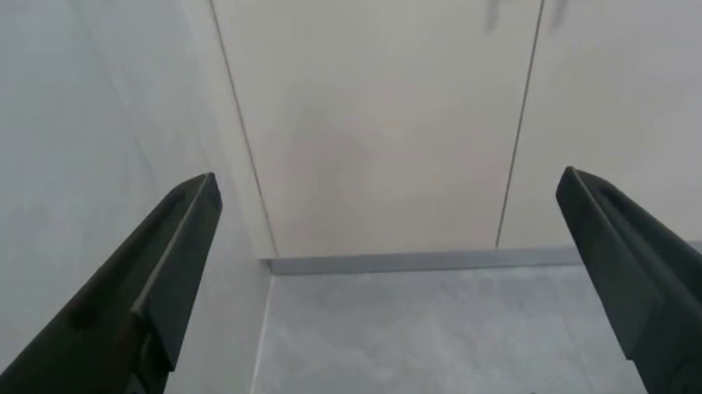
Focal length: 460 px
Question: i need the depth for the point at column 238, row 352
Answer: Roughly 70.4 cm from the viewpoint.

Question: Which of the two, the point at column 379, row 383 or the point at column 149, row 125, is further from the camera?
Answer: That would be the point at column 379, row 383.

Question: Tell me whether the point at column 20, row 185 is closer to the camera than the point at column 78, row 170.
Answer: yes

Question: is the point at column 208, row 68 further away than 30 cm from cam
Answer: yes

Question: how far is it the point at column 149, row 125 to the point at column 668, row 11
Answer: Estimated: 61.8 cm.

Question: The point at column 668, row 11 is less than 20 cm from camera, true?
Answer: no

